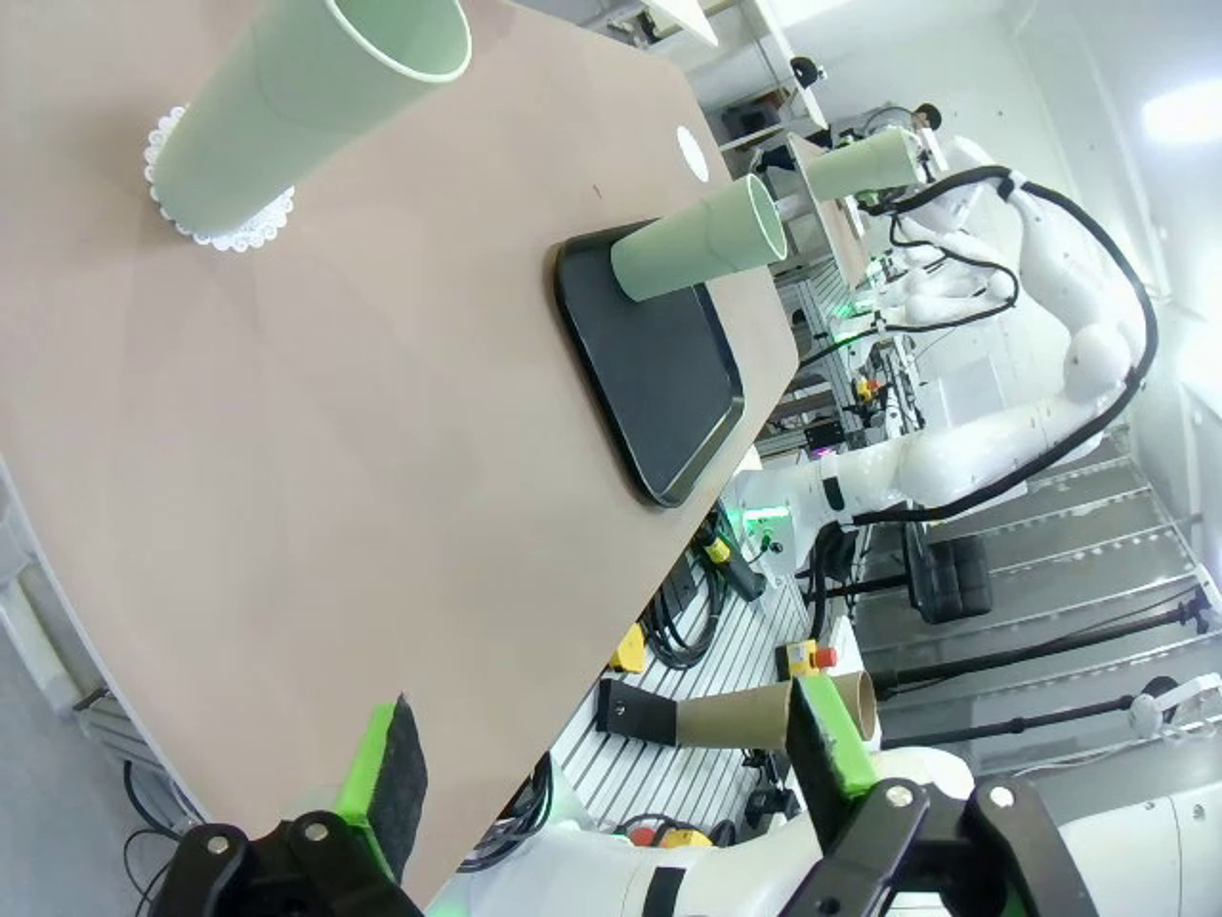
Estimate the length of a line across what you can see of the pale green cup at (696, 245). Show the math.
Physical size ≈ 6.7 cm
Edges: (685, 210), (708, 279)
Apparent size = √((708 − 685)² + (279 − 210)²) = 73 px
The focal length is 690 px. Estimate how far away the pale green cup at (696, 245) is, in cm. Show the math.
Depth = focal length × physical size ÷ apparent size = 690 × 6.7 ÷ 73 = 63.3 cm
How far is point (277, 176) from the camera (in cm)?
26.7
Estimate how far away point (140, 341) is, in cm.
26.2
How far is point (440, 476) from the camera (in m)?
0.414
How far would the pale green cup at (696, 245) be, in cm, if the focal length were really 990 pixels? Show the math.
Depth = focal length × physical size ÷ apparent size = 990 × 6.7 ÷ 73 = 90.9 cm
